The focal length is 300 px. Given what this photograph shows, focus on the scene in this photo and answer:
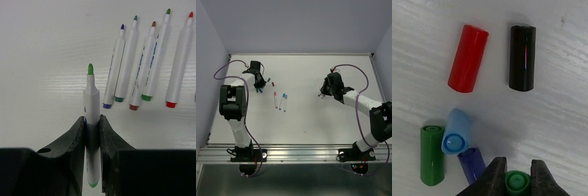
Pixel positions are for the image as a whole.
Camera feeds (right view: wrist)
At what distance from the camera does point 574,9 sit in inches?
5.69

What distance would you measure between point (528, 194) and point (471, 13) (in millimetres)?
87

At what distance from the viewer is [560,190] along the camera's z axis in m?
0.10

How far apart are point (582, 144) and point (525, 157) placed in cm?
3.4

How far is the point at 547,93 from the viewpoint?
15.5cm

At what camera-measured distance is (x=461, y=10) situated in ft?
0.47

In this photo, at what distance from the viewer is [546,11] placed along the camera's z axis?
14.4 centimetres

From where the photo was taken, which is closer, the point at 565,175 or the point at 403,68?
the point at 403,68

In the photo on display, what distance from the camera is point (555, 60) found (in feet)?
0.49

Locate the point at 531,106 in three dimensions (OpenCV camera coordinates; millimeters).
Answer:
(22, 5, 157)

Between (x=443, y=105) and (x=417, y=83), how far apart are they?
0.053 ft

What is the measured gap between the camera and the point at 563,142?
0.16 meters

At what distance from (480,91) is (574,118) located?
5.3cm

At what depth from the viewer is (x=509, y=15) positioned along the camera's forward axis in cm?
14.4

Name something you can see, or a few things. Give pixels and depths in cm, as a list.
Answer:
- green pen cap (518, 192): 11.9 cm

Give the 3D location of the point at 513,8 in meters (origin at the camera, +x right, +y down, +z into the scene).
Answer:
(0.012, -0.042, 0.144)

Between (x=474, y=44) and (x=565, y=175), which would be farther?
(x=565, y=175)
